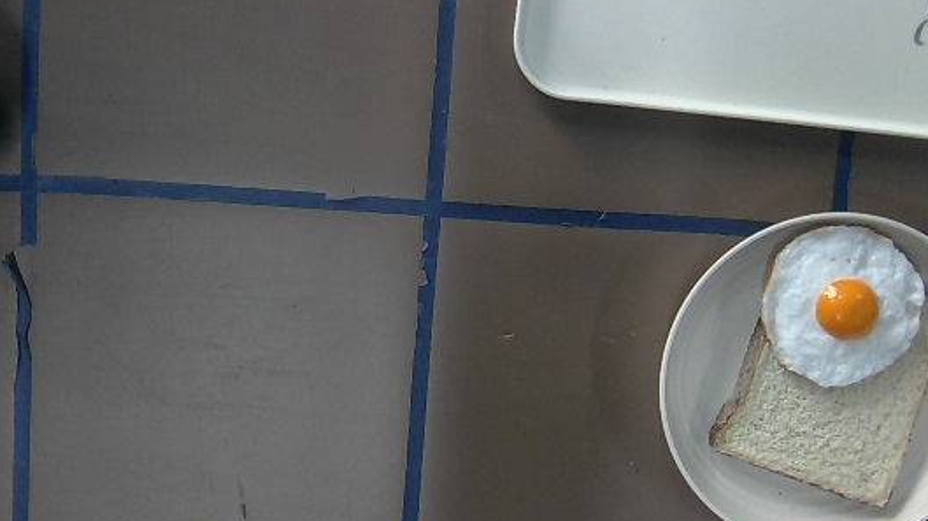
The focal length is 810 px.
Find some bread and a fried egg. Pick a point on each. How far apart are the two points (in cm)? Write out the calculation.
Bread: at (837, 439), depth ≈ 47.2 cm
Fried egg: at (844, 293), depth ≈ 44.9 cm
Difference in the image plane ≈ 8.6 cm
Depth difference = 47.2 - 44.9 = 2.3 cm
Total distance = sqrt(difference in the image plane^2 + depth difference^2) = sqrt(8.6^2 + 2.3^2) = 8.9 cm
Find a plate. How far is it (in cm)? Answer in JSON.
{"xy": [758, 500], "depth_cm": 48.5}
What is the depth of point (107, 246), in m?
0.48
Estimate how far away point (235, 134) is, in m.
0.48
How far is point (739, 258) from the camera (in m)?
0.46
